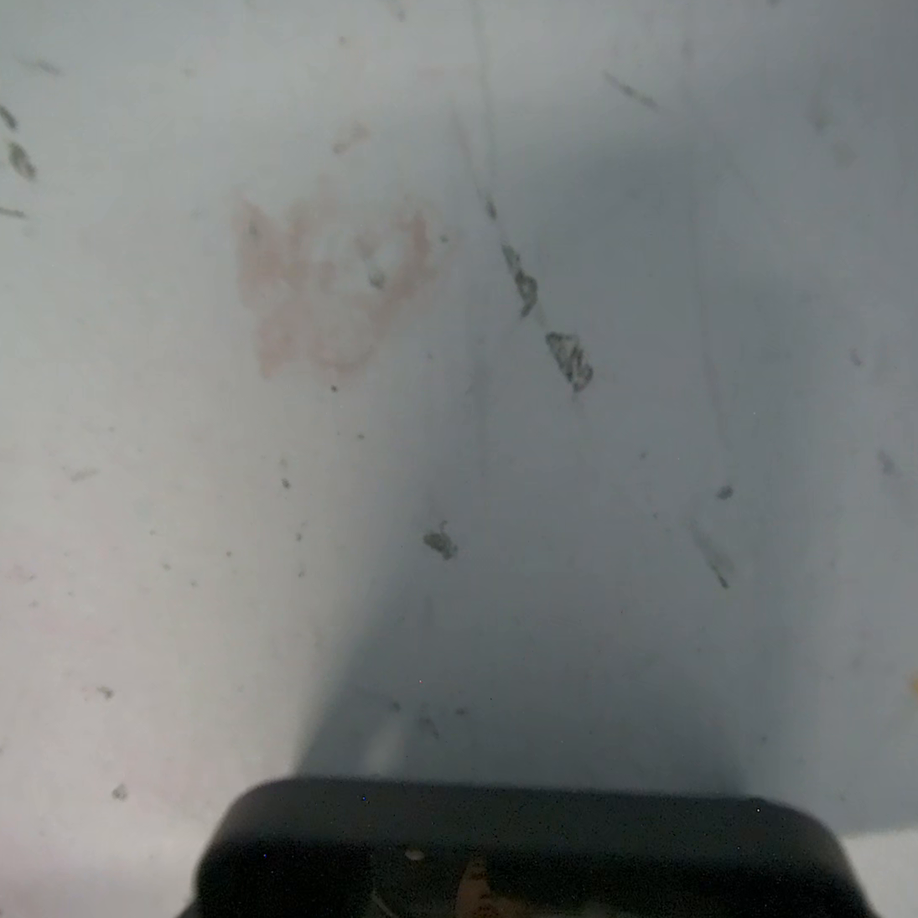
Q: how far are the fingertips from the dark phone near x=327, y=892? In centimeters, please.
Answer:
3.0 cm
